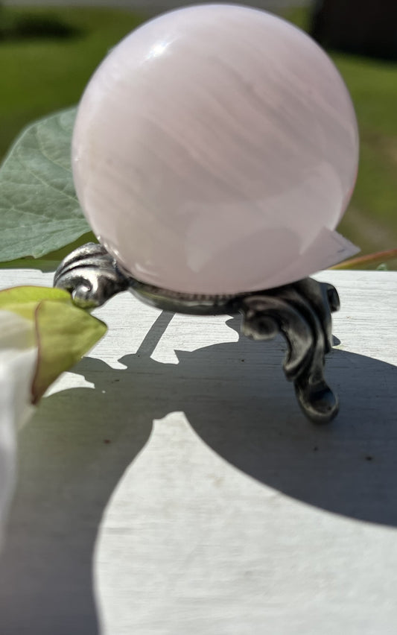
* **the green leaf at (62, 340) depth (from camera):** 0.215 m
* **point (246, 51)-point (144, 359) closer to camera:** Point (246, 51)
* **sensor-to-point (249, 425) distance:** 0.224 m
